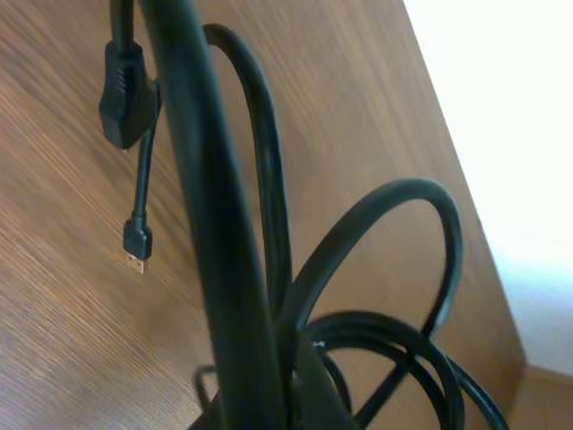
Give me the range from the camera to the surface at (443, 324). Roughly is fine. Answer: 58 cm
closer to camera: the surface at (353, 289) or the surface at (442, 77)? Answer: the surface at (353, 289)
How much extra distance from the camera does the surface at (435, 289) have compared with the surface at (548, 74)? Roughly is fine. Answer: 11 cm
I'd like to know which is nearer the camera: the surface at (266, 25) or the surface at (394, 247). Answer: the surface at (266, 25)
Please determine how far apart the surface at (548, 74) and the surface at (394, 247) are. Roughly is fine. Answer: 27 cm
